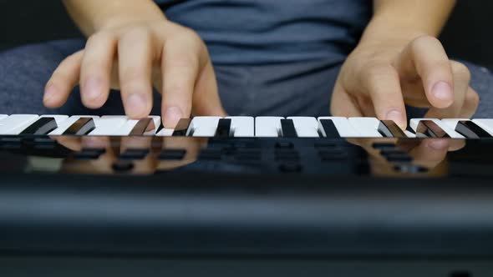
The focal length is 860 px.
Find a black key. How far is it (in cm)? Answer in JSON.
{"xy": [41, 127], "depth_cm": 56.8}
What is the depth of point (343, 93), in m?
0.78
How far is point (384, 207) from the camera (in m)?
0.45
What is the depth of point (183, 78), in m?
0.65
